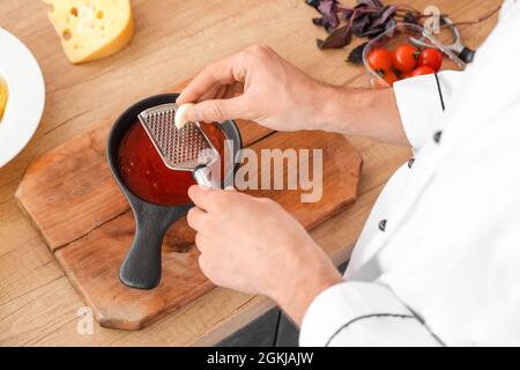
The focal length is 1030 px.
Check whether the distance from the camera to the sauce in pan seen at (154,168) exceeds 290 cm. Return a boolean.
False
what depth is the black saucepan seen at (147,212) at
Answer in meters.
Roughly 1.303 m.
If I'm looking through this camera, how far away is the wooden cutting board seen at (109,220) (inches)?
Close to 53.2 in.
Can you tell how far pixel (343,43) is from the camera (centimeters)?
Maybe 153.1 cm.
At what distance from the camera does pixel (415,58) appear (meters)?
It's 1.511 m away.
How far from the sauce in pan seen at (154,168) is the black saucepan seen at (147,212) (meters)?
Just about 0.070 m.
